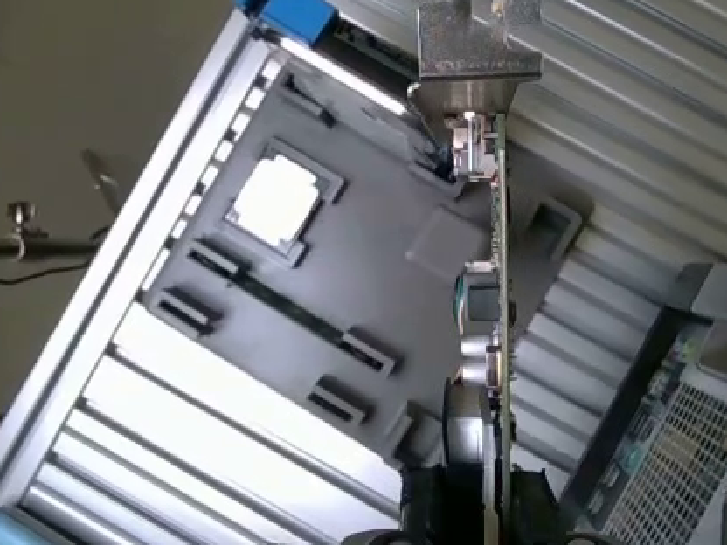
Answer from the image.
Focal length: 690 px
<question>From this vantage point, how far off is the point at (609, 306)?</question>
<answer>That's 16.9 in.</answer>
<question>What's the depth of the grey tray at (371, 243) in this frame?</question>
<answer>Looks like 17.3 in.</answer>
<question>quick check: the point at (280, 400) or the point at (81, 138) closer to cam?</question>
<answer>Looks like the point at (280, 400).</answer>
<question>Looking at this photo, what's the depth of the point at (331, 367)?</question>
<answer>It's about 17.3 in away.</answer>
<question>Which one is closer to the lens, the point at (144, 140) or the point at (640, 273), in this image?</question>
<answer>The point at (640, 273) is nearer the lens.</answer>
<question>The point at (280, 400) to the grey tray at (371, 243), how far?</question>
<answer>I'd say 4.6 in.</answer>
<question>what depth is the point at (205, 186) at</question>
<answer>18.0 in from the camera.</answer>
